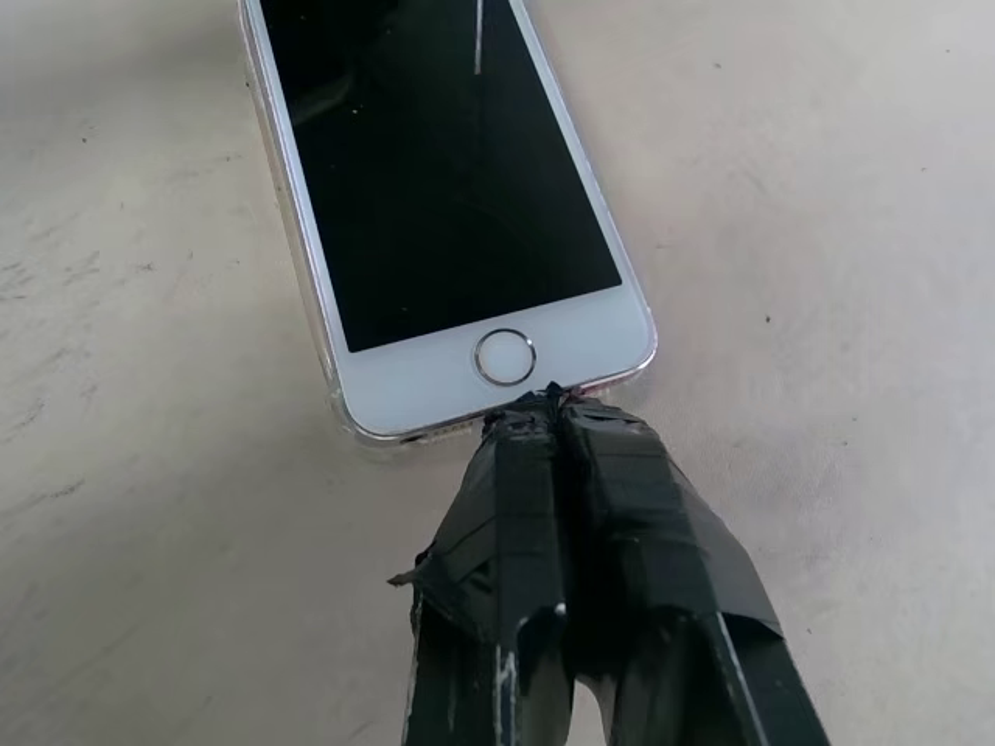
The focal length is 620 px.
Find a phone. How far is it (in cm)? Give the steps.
Position in the image: (468, 280)
Edges: (288, 229), (580, 147)
Apparent size = √((580 − 288)² + (229 − 147)²) = 303 px
True size ≈ 5.9 cm
Depth = focal length × true size ÷ apparent size = 620 × 5.9 ÷ 303 = 12.1 cm
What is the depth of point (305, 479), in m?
0.107
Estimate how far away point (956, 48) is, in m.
0.153
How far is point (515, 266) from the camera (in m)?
0.112
